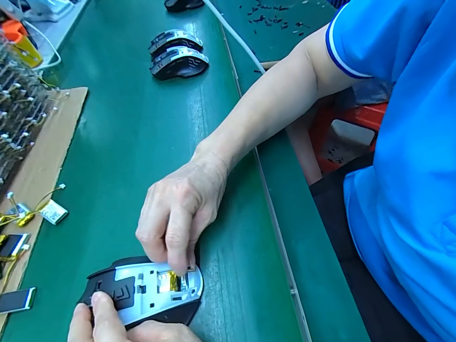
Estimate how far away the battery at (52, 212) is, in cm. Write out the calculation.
Edges: (44, 206), (62, 219)
True span ≈ 2.8 cm
Apparent span = sqrt((62 - 44)^2 + (219 - 206)^2) = 22 px
Focal length ≈ 230 px
Distance = focal length * true span / apparent span = 230 * 2.8 / 22 = 29.3 cm
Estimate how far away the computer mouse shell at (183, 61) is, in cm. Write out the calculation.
Edges: (149, 68), (208, 61)
True span ≈ 11.8 cm
Apparent span = sqrt((208 - 149)^2 + (68 - 61)^2) = 59 px
Distance = focal length * true span / apparent span = 230 * 11.8 / 59 = 46.0 cm
